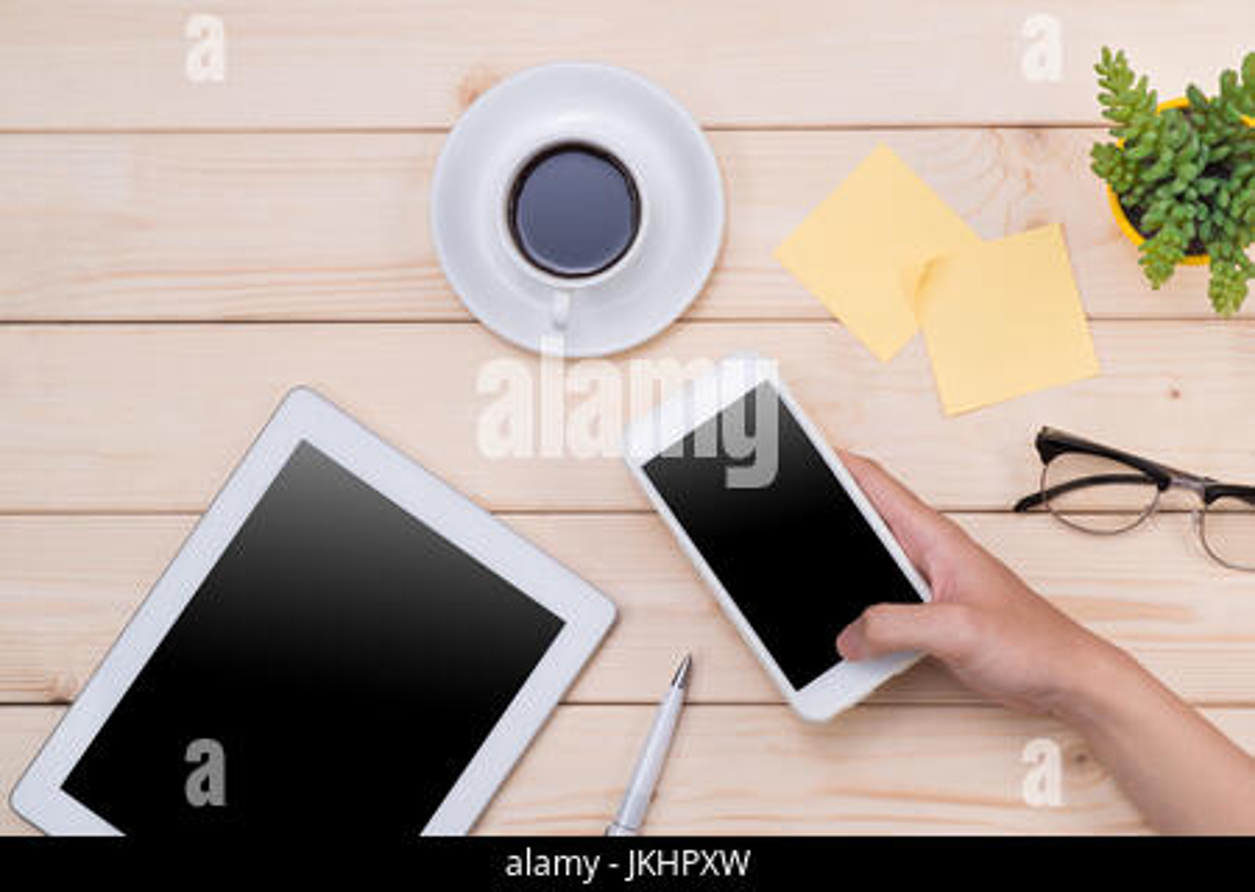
Please report the distance between the lens and the silver pen. Use inches. 31.5
Verify: width of the white smartphone > 1.5in? (Y/N) Y
For my lab report, what is the width of the white coffee cup? Use inches. 2.7
